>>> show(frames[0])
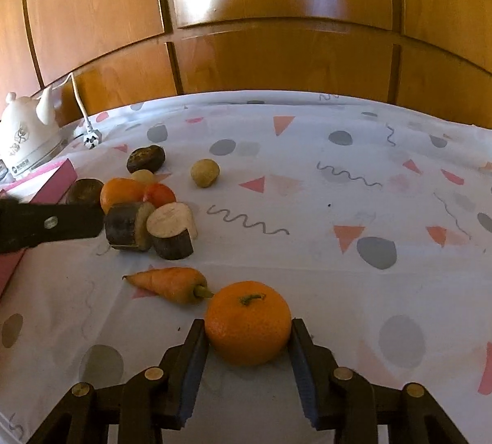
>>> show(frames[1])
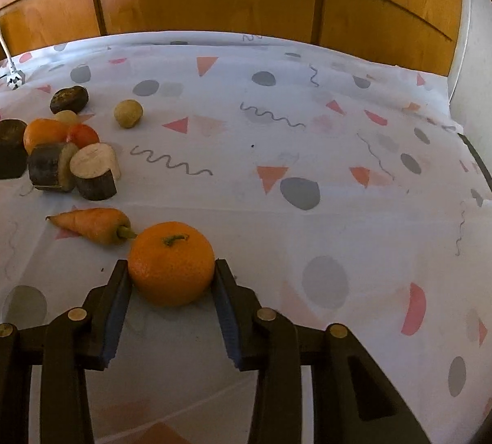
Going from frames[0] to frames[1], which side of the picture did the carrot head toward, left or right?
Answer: Left
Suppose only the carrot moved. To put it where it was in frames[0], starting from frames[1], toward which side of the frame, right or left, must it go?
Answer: Right
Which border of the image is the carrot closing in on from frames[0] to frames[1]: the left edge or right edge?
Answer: Left edge
